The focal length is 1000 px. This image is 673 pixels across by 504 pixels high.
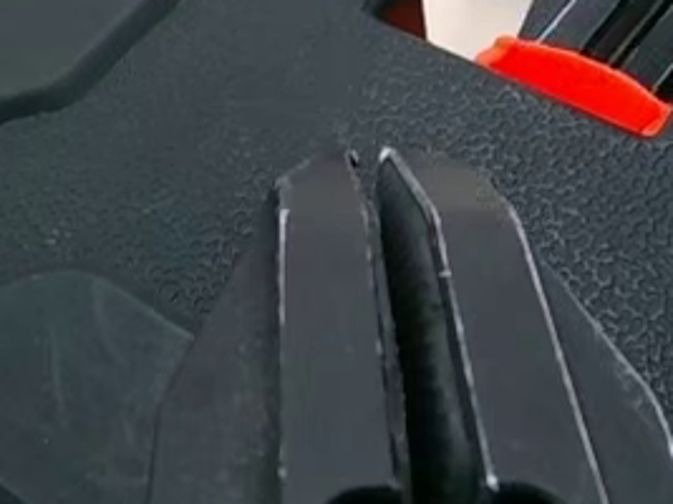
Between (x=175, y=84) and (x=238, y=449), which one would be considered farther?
(x=175, y=84)

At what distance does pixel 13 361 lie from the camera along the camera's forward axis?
0.342 ft

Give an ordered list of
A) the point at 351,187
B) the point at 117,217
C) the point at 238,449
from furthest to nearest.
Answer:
the point at 117,217 → the point at 351,187 → the point at 238,449

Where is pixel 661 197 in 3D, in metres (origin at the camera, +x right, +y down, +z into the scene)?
(0.037, -0.006, 0.115)

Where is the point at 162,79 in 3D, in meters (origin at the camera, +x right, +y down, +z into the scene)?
(-0.022, -0.022, 0.127)

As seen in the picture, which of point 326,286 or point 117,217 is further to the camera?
point 117,217

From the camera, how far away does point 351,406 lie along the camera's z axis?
6.1 cm

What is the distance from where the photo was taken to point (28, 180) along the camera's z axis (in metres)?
0.119

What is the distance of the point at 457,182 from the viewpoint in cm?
8.8

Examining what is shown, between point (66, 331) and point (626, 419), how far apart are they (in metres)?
0.063

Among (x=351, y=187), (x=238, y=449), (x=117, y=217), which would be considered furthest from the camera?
(x=117, y=217)

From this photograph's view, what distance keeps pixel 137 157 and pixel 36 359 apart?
1.12 inches

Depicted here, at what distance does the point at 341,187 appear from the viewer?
83 mm

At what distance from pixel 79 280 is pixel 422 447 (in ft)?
0.190

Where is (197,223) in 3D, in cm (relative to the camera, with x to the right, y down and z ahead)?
(-1.6, -0.3, 11.3)

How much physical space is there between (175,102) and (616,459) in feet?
0.262

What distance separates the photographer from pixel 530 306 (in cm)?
6.9

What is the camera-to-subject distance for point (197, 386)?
0.065 meters

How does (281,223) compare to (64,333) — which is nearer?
(281,223)

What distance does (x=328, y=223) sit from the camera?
75mm

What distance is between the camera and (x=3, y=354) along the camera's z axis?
0.343ft

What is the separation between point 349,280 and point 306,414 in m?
0.012
